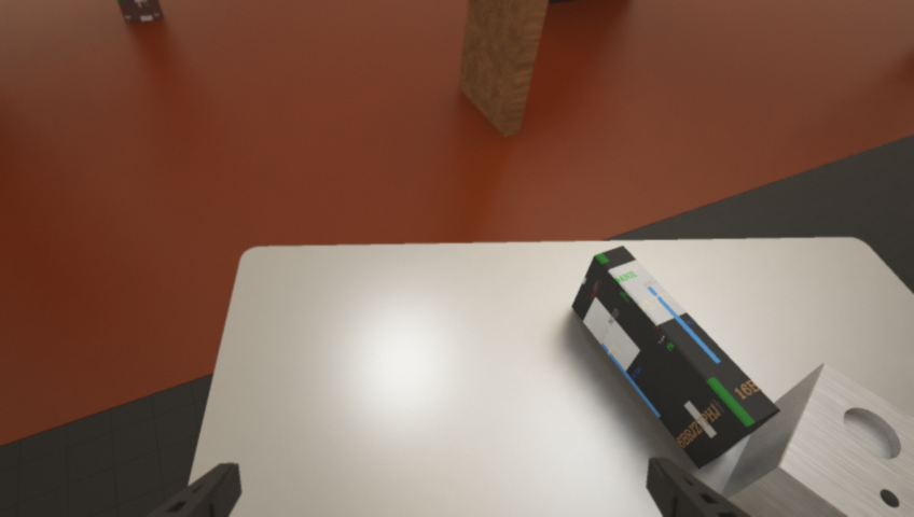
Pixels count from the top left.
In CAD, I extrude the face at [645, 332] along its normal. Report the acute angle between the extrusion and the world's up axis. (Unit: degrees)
90
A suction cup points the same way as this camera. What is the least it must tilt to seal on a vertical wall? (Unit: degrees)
47
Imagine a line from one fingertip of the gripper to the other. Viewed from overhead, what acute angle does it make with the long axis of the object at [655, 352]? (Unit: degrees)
64
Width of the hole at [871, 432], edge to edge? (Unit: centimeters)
2.0
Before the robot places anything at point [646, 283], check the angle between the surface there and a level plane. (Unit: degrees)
0
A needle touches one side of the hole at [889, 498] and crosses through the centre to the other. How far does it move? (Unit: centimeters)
0.6
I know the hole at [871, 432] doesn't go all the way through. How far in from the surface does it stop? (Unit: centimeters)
0.5
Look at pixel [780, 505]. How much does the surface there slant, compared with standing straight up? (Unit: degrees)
0
